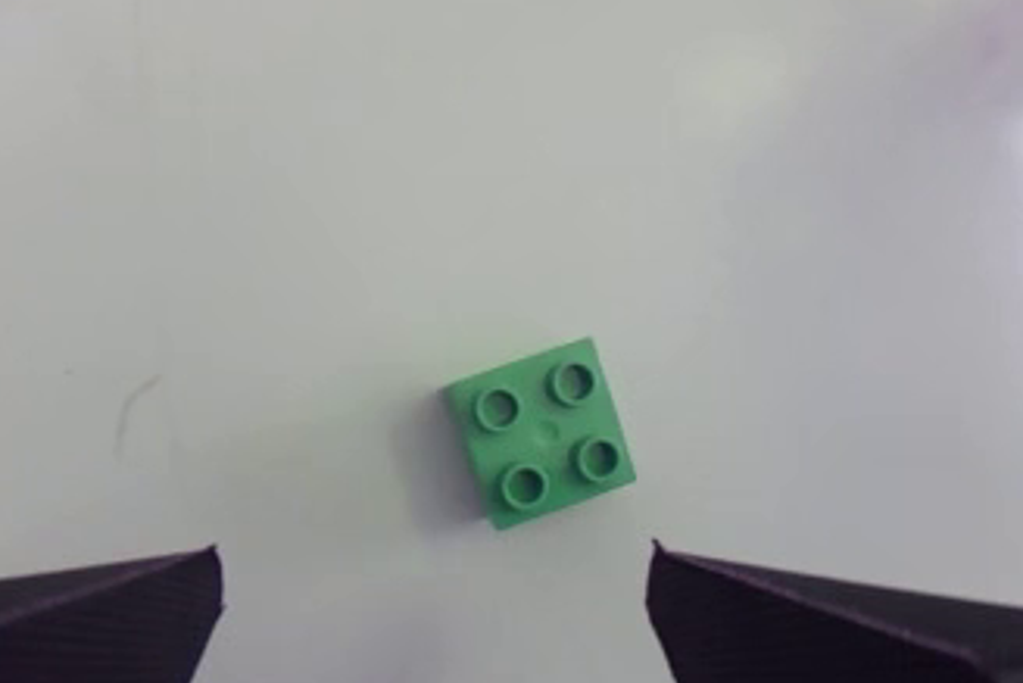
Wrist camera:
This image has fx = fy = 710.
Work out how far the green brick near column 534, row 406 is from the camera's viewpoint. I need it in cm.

14.0 centimetres

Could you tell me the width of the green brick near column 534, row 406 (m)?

0.030 metres

